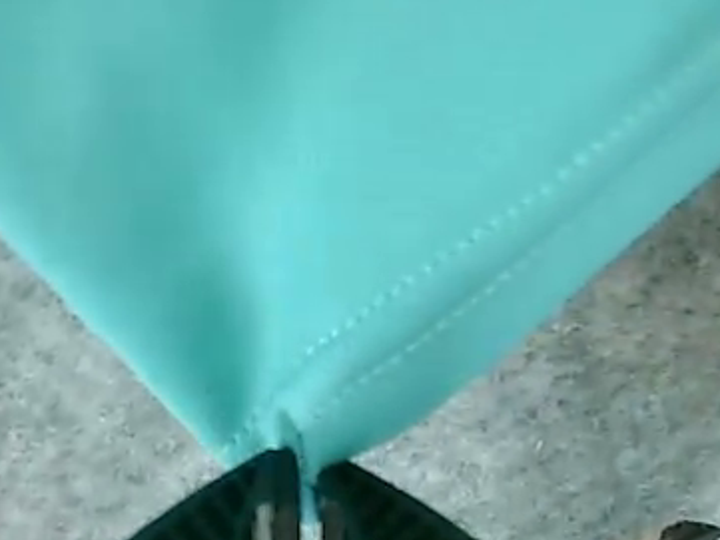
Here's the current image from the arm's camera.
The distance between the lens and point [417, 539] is 110 mm.
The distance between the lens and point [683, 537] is 208 mm.
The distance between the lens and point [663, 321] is 171 mm.
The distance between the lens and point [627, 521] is 202 mm.
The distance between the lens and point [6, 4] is 115 mm.
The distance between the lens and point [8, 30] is 116 mm.
